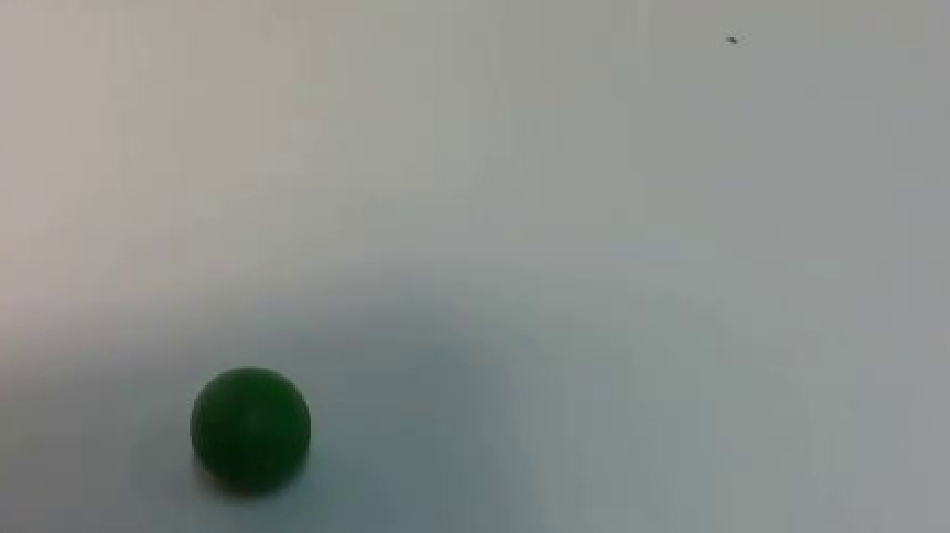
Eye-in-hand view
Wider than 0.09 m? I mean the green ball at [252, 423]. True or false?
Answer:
false
